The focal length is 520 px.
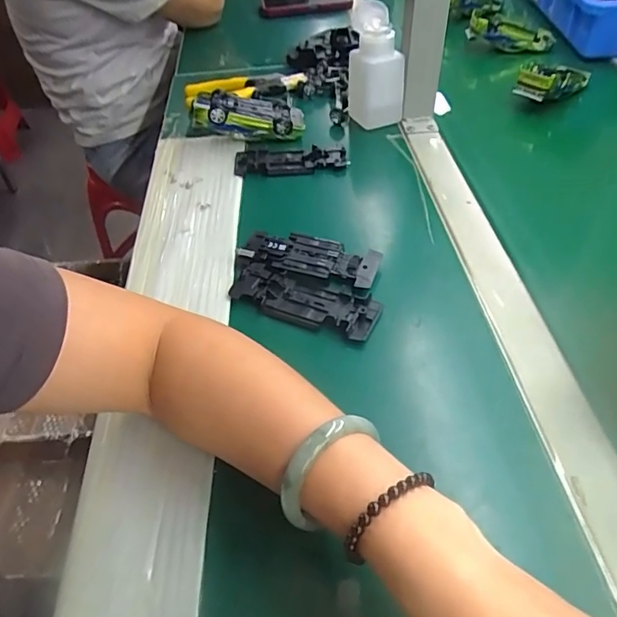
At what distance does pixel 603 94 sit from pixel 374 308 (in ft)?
1.761

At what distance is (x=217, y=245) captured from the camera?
1.605ft

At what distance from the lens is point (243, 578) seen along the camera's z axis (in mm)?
306

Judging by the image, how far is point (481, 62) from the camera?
0.862 meters

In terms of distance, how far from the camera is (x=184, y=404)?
1.013 ft

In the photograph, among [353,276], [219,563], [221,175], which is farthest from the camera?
[221,175]

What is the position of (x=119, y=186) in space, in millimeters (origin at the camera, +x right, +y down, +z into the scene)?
(-386, -250, 1058)

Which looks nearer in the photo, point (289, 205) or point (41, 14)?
point (289, 205)

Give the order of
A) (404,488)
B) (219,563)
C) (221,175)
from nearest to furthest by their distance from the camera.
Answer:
(404,488) < (219,563) < (221,175)

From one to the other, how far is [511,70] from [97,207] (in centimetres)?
95.1

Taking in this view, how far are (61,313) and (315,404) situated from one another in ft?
0.477

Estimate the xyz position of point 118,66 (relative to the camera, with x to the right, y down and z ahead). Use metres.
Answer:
(-0.352, -0.449, 0.961)

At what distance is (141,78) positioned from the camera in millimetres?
986

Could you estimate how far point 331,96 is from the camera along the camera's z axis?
2.372 feet

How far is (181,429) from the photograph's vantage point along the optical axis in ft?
1.044

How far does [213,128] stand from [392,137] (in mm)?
213

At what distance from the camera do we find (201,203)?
1.774 ft

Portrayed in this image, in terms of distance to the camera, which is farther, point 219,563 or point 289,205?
point 289,205

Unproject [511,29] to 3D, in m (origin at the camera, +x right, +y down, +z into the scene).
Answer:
(0.312, -0.429, 0.797)

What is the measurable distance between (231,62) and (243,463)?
0.711 m

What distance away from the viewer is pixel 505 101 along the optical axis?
0.724 meters

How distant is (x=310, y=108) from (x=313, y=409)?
1.697ft

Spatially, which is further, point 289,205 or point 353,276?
point 289,205
